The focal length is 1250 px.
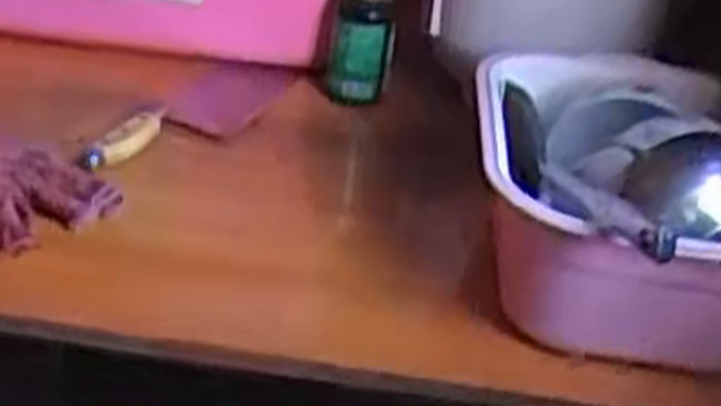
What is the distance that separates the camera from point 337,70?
3.688 feet

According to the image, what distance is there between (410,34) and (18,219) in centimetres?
43.7

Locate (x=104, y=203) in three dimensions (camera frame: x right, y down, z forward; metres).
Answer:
(-0.178, 0.000, 0.865)

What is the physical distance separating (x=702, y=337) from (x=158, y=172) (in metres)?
0.408

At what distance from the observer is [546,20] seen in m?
1.158

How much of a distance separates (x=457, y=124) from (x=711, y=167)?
1.489 feet

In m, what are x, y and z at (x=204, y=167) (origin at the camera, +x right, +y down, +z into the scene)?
(-0.118, -0.027, 0.949)

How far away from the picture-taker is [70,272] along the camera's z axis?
848 millimetres

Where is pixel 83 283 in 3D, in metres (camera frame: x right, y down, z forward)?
(-0.189, 0.055, 0.844)

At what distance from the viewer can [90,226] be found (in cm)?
86.2

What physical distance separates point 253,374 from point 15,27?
46.2cm

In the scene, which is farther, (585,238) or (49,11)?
(49,11)

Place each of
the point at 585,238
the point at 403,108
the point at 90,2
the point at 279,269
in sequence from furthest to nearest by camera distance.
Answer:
the point at 403,108 > the point at 90,2 > the point at 279,269 > the point at 585,238

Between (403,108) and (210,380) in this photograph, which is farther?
(403,108)

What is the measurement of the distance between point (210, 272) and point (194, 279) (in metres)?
0.013

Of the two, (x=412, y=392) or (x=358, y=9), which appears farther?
(x=358, y=9)

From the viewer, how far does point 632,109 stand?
92.0cm

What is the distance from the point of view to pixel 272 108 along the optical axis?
3.694 ft

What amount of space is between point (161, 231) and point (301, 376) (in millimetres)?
173

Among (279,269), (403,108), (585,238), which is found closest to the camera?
(585,238)

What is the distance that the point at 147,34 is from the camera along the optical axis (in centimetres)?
110.1

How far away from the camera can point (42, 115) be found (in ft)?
3.667

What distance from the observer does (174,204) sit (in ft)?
2.971
